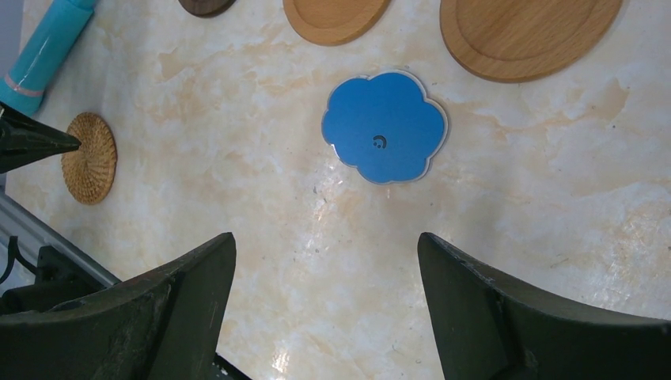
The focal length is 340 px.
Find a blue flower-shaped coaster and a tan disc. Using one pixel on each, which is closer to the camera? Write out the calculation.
Blue flower-shaped coaster: pixel (385, 123), depth: about 23.1 cm
Tan disc: pixel (516, 39), depth: about 19.0 cm
Compare the depths: 19.0 < 23.1
Answer: tan disc
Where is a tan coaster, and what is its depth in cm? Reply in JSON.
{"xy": [329, 21], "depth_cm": 24.4}
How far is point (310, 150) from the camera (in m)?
0.261
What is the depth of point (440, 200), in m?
0.218
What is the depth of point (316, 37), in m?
0.249
